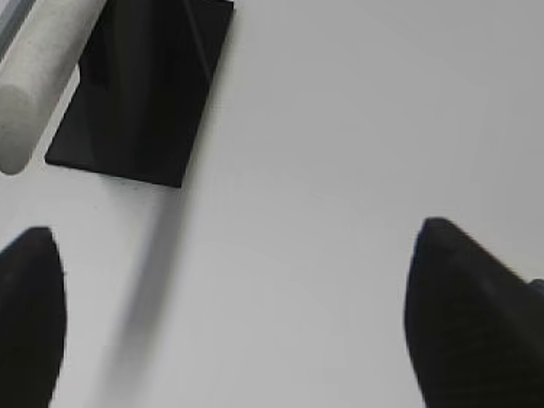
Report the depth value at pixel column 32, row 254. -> approximately 10.5 cm
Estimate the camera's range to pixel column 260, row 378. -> approximately 34.2 cm
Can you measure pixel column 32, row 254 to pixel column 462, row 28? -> approximately 43.5 cm
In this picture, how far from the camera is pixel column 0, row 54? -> approximately 43.2 cm
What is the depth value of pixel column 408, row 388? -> approximately 34.7 cm
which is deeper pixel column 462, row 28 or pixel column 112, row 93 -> pixel column 462, row 28
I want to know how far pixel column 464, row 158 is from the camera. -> approximately 42.4 cm
